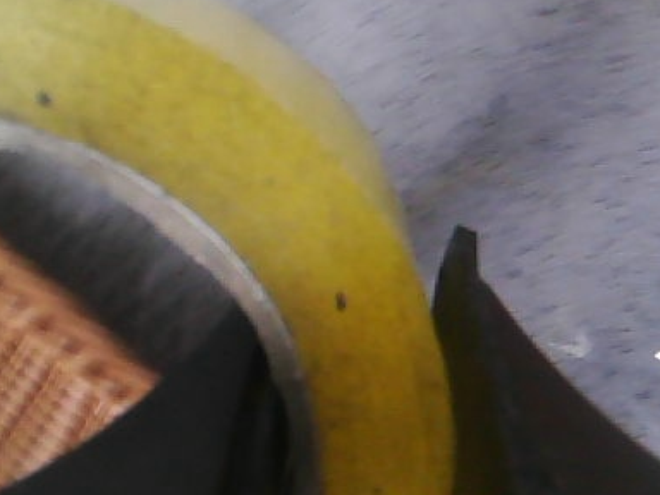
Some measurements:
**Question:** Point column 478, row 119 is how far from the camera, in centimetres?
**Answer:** roughly 27.0 centimetres

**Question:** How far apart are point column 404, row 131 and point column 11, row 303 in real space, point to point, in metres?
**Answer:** roughly 0.132 metres

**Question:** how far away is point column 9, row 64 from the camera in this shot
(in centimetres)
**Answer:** roughly 8.5 centimetres

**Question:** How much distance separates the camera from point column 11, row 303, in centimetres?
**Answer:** roughly 25.7 centimetres

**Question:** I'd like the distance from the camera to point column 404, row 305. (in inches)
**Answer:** roughly 3.7 inches

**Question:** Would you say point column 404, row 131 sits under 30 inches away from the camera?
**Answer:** yes

